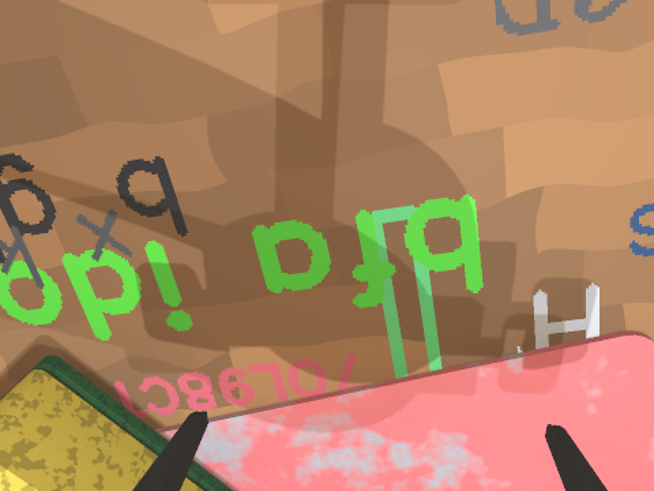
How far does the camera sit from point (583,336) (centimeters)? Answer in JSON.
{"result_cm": 14.8}
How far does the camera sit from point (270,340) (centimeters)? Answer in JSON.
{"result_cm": 15.9}
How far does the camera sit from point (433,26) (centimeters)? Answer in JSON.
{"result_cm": 11.9}
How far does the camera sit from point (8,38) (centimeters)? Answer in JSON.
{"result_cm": 13.1}
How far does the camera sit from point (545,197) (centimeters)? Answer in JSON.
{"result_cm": 13.2}
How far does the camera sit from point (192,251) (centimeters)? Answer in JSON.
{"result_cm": 14.9}
